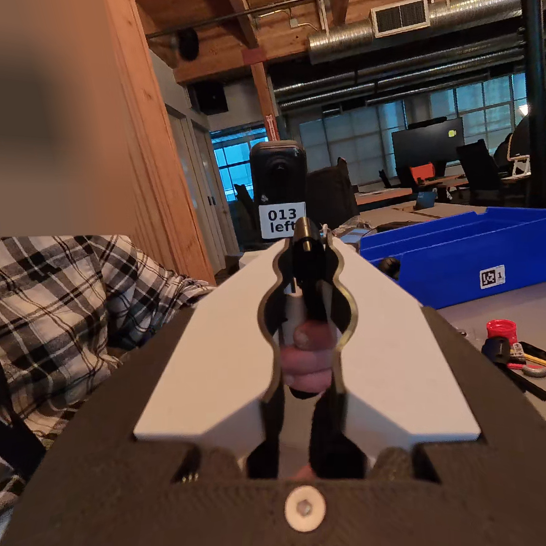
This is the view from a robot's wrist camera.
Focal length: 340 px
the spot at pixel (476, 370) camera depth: 7.1 centimeters
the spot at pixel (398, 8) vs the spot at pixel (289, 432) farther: the spot at pixel (398, 8)
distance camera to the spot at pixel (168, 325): 9.1 centimeters
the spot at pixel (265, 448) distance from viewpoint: 30.1 centimeters
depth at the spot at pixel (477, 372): 7.1 centimeters
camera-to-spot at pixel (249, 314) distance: 9.2 centimeters
